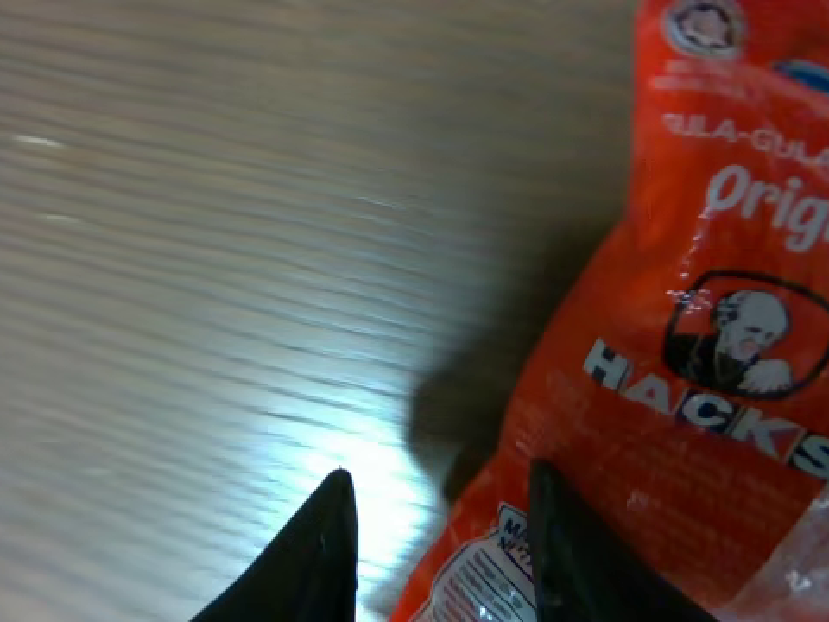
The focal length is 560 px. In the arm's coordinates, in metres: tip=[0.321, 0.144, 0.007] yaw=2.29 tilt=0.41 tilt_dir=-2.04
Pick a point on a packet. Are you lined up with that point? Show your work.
Packet: pixel (750, 396)
Going straight down, the gripper lands at: (441, 479)
Offset right in the picture ≈ 0.047 m
Offset up in the picture ≈ 0.024 m
Picture right, in the arm's axes = (cos(yaw), sin(yaw)) = (cos(2.29), sin(2.29)) = (-0.659, 0.752)
Picture up, in the arm's axes = (-sin(yaw), cos(yaw)) = (-0.752, -0.659)
Move = offset right × picture right + offset up × picture up = 0.047 × (-0.659, 0.752) + 0.024 × (-0.752, -0.659) = (-0.049, 0.020) m
New position = tip + move = (0.321, 0.144) + (-0.049, 0.020) = (0.272, 0.164) m
Distance to move = √((-0.049)² + 0.020²) = 0.053 m
Lined up (within 0.02 m)? 0.053 ≥ 0.02, so no
